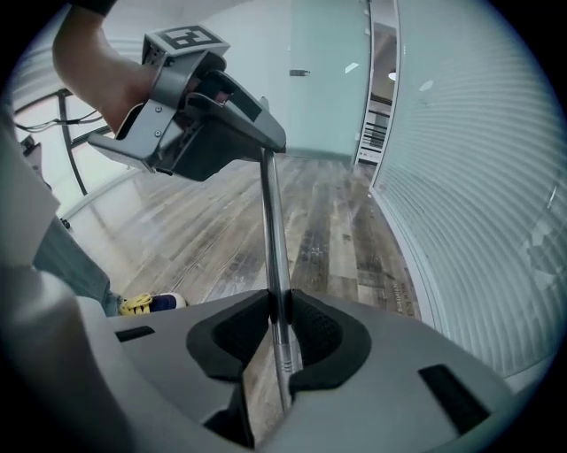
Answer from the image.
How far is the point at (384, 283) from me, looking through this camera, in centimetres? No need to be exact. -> Roughly 35 cm.
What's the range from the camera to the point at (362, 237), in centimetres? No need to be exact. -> Somewhere near 51 cm.
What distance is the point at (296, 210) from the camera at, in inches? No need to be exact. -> Roughly 26 in from the viewpoint.
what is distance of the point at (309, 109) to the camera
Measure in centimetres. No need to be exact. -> Maybe 134 cm.
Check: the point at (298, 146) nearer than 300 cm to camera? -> Yes.
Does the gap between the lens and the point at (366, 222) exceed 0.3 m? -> Yes.
